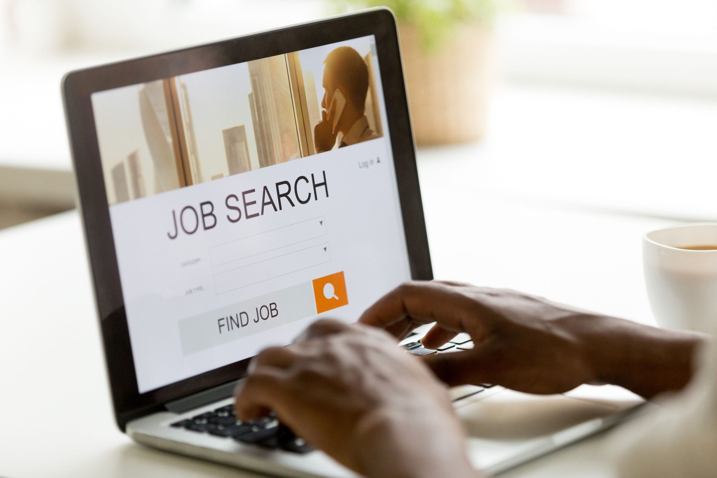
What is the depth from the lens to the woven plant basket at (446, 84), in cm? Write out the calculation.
Edge pixels: (466, 25), (466, 142)
True size parallel to the image plane ≈ 12.0 cm
Size in the image = 142 − 25 = 117 px
Focal length ≈ 2100 px
Distance = focal length × true size / size in the image = 2100 × 12.0 / 117 = 215.4 cm
